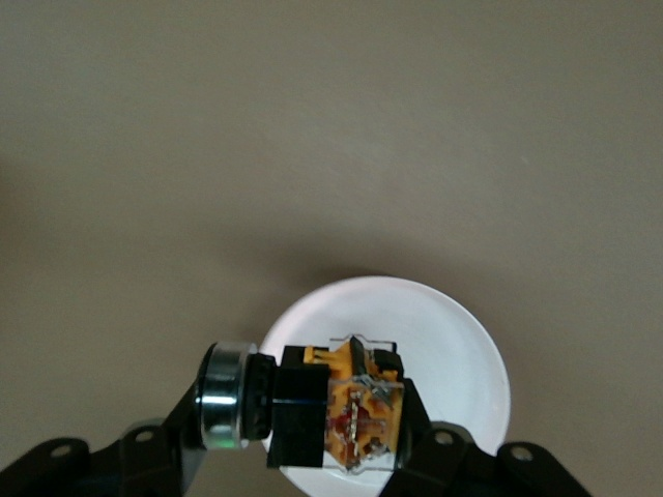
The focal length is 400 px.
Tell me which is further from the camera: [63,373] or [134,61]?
[63,373]

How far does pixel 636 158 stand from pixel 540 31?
0.110 meters

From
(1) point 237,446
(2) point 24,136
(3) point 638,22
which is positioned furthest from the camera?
(2) point 24,136

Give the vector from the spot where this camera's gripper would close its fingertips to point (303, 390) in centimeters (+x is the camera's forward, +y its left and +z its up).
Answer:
(-4.0, -0.1, 1.6)

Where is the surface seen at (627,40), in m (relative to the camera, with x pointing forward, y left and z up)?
(0.268, -0.197, 0.141)

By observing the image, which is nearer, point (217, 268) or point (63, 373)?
point (217, 268)

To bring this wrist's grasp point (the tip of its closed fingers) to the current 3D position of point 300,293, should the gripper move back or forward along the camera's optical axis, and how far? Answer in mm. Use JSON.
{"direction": "forward", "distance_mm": 143}

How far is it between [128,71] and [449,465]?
335 millimetres

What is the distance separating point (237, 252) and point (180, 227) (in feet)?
0.161

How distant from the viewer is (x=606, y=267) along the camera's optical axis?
0.929ft

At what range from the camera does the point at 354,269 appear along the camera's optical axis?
30.1 cm

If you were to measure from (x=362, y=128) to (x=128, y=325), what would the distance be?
241mm

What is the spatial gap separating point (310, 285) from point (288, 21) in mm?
194

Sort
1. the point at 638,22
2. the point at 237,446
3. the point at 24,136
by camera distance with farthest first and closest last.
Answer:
1. the point at 24,136
2. the point at 638,22
3. the point at 237,446

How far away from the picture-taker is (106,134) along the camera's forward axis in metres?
0.310

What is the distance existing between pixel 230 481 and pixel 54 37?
0.379 m

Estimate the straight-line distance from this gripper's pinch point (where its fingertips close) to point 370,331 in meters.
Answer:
0.142

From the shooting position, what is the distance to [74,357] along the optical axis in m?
0.331

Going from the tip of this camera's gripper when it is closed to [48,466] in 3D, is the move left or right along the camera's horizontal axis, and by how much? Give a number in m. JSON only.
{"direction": "left", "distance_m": 0.059}

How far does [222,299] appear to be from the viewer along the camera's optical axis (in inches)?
12.35

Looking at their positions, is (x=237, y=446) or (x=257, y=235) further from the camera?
(x=257, y=235)

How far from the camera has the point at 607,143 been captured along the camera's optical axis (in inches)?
10.84

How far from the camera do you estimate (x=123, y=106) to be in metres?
0.307

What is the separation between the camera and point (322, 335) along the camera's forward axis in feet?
0.997

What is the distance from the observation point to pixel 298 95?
293mm

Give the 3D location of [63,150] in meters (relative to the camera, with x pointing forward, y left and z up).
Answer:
(0.315, 0.214, 0.079)

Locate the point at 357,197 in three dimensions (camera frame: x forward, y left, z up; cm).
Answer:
(29.6, -1.8, 3.9)
